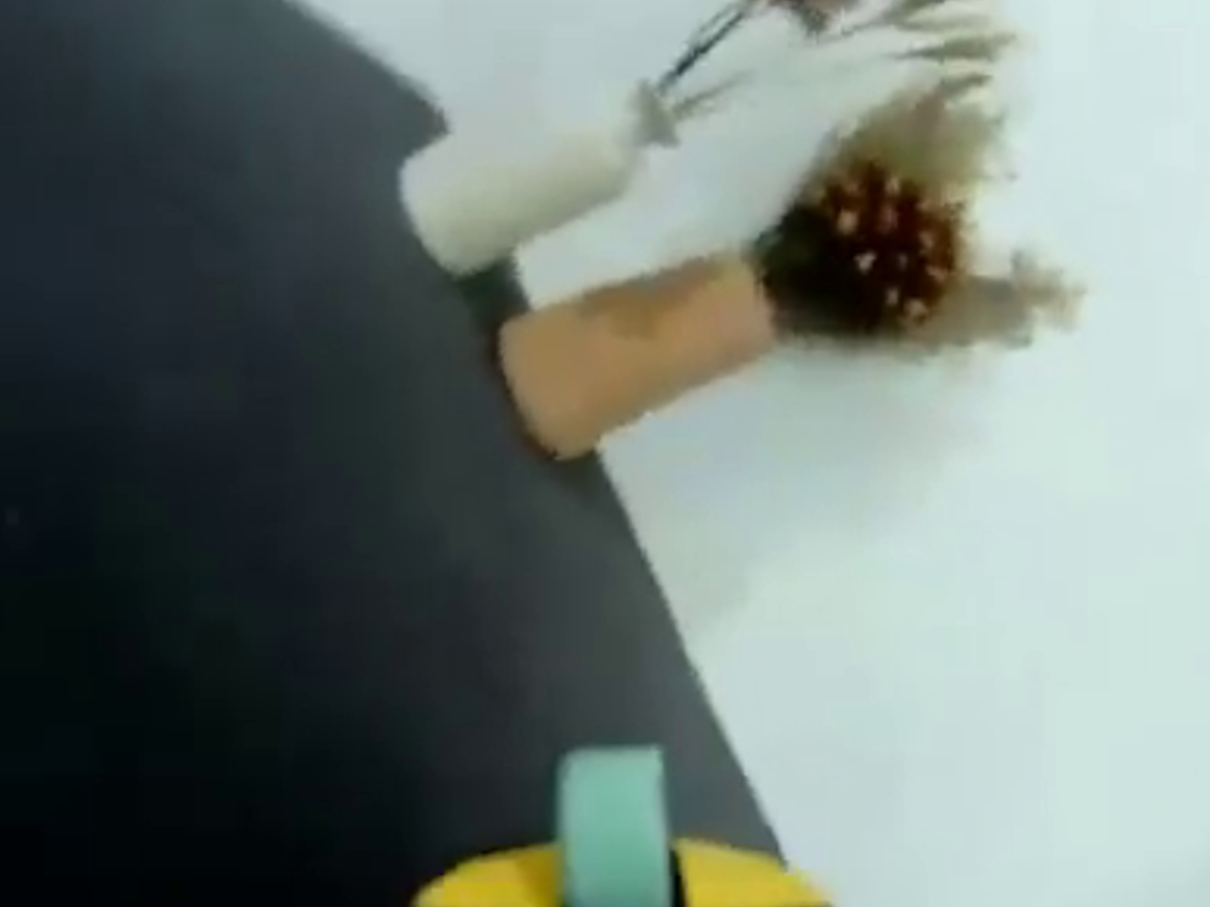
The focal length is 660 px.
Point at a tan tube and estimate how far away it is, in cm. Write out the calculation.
Location: (645, 354)
Opposite edges: (610, 287), (668, 404)
Apparent span = sqrt((668 - 610)^2 + (404 - 287)^2) = 131 px
True span: about 7.1 cm
Depth = focal length * true span / apparent span = 660 * 7.1 / 131 = 35.8 cm
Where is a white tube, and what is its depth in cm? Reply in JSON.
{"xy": [523, 179], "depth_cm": 28.3}
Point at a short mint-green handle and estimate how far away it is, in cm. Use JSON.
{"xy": [614, 871], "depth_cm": 8.4}
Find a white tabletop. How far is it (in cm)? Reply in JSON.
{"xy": [1158, 558], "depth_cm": 48.3}
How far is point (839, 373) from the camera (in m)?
0.466
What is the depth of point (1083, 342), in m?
0.432
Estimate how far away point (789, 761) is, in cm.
58.1
